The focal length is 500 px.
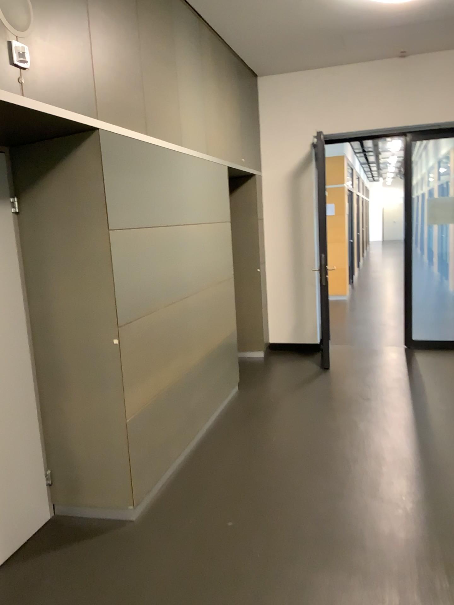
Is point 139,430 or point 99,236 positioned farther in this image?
point 139,430

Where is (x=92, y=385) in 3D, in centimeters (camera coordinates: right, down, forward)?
(-72, 48, 271)

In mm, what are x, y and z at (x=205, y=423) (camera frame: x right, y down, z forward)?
(-158, 993, 3939)

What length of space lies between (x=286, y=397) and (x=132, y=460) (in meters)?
2.00

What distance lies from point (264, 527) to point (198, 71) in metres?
3.23

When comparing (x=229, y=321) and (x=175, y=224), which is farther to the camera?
(x=229, y=321)

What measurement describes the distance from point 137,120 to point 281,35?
2.14 meters

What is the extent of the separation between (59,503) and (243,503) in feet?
3.43

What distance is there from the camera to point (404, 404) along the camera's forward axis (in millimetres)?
4148

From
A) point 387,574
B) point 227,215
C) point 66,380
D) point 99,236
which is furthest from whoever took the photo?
point 227,215

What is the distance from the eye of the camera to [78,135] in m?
2.48

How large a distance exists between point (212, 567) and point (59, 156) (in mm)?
2129

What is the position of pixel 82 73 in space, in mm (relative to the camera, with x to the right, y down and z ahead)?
(-666, -1036, 2348)

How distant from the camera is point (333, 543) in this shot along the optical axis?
247 centimetres

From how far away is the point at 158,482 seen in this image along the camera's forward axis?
3.11m

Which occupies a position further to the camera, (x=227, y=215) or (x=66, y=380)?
(x=227, y=215)

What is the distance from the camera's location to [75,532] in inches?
106

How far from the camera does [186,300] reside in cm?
361

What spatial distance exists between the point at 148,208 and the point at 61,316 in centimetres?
82

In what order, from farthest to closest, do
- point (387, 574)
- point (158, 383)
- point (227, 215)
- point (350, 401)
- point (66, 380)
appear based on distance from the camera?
1. point (227, 215)
2. point (350, 401)
3. point (158, 383)
4. point (66, 380)
5. point (387, 574)

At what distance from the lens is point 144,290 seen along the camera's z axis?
9.57ft

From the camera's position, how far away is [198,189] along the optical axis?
387cm

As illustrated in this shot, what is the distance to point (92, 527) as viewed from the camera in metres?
2.73
